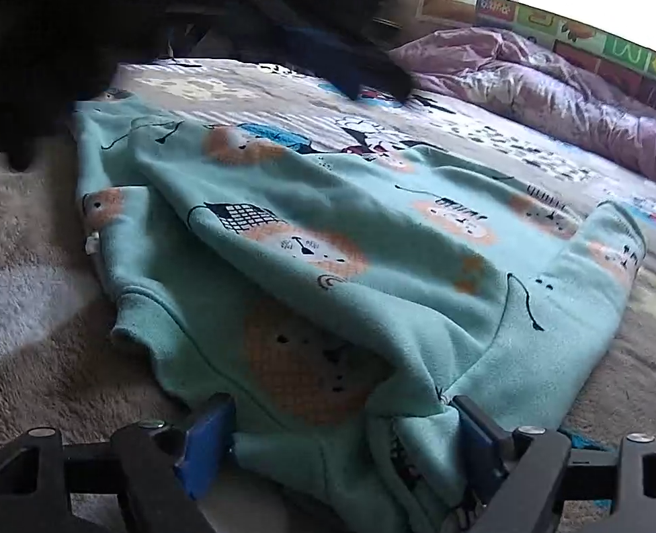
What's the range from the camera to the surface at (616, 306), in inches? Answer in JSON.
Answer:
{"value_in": 9.8}
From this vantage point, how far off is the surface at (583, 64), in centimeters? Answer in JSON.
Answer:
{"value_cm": 149.2}
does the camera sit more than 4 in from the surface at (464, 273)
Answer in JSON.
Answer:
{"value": true}
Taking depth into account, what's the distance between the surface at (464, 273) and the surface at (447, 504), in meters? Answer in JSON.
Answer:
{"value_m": 0.127}
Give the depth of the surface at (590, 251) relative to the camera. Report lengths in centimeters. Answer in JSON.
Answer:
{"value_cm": 29.3}
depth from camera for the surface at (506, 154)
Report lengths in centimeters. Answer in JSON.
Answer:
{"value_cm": 72.0}
